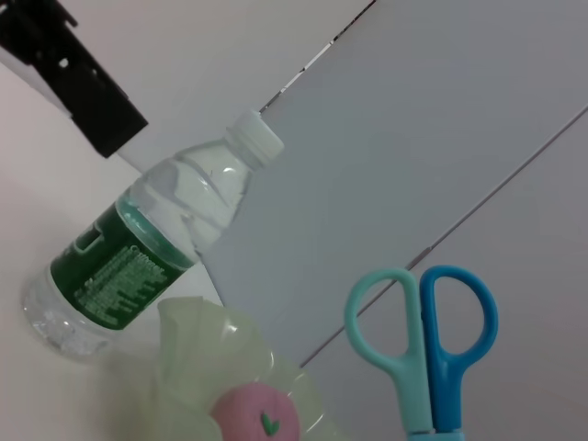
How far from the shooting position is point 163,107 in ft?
2.488

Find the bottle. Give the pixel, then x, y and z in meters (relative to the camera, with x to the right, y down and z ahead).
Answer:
(139, 254), at (-0.090, 0.018, 0.311)

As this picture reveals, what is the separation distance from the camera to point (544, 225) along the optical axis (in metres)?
0.467

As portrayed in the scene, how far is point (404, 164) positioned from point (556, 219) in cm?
17.2

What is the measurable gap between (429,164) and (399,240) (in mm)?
89

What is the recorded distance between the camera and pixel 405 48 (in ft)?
2.282

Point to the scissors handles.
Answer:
[427, 340]

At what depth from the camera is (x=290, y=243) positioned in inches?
24.78

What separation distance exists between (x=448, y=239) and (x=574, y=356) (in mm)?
148

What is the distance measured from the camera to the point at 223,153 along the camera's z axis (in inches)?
12.71

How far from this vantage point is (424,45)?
2.221ft

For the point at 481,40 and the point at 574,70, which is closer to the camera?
the point at 574,70

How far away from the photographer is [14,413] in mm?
263

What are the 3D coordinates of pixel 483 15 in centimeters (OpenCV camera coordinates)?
(21.0, -23.7, 64.3)

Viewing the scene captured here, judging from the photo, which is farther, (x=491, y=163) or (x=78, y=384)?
(x=491, y=163)

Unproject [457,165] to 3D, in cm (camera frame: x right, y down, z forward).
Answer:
(15.4, -5.5, 55.0)

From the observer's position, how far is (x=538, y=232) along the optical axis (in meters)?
0.466

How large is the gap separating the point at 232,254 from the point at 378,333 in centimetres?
24.1

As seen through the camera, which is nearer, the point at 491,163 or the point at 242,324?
the point at 242,324
